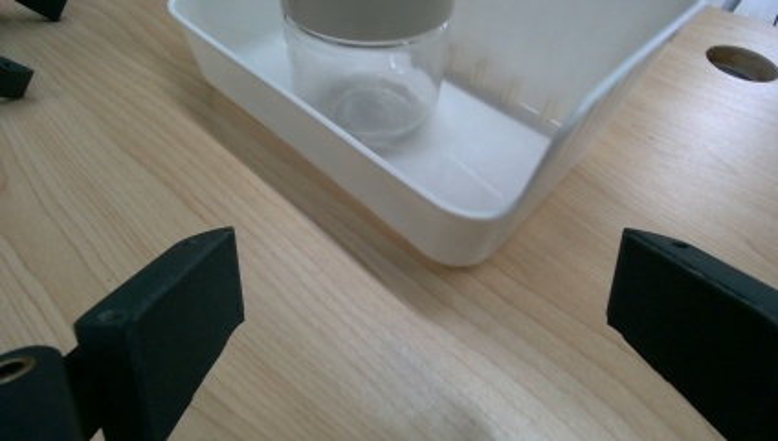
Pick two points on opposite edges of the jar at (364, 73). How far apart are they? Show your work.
True size ~ 7.3 cm
Edge pixels: (292, 73), (441, 73)
Apparent size = 441 - 292 = 149 px
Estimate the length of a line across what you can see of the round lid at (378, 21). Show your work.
True size ~ 6.3 cm
Edge pixels: (294, 21), (444, 21)
Apparent size = 444 - 294 = 150 px
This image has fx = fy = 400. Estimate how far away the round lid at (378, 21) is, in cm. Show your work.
Distance = focal length * true size / apparent size = 400 * 6.3 / 150 = 16.8 cm
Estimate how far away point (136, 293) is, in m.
0.06
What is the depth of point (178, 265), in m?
0.07
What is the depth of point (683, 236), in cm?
20.1
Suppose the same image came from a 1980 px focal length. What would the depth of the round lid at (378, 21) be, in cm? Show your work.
Distance = focal length * true size / apparent size = 1980 * 6.3 / 150 = 83.2 cm
